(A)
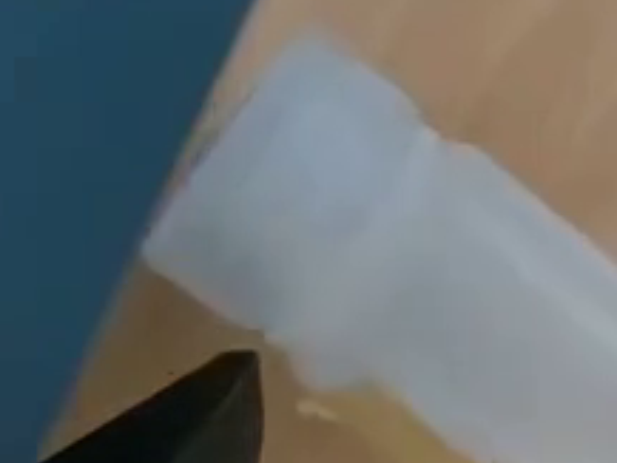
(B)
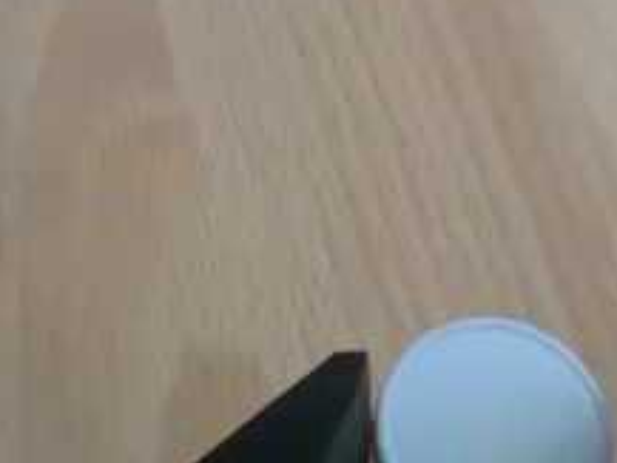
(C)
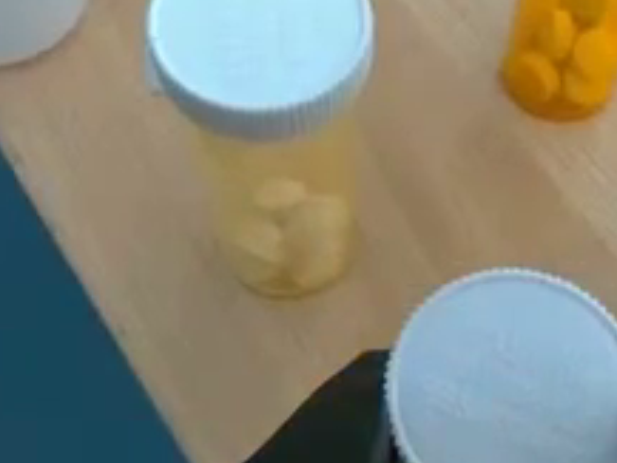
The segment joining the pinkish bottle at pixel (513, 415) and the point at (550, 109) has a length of 9.7 centimeters.
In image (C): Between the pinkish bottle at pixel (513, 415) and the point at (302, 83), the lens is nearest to the pinkish bottle at pixel (513, 415).
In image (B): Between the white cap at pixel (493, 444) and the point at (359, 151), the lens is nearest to the white cap at pixel (493, 444).
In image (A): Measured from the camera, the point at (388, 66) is 12.8 centimeters away.
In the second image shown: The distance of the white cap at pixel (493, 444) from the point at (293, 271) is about 8.3 centimeters.
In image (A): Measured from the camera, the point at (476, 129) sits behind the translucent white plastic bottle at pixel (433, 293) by 2.7 centimeters.
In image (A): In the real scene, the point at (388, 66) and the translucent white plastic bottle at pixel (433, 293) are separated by 3.9 centimeters, point to point.
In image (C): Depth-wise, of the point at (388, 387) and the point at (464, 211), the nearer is the point at (388, 387).
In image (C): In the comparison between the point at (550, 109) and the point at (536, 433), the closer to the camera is the point at (536, 433).
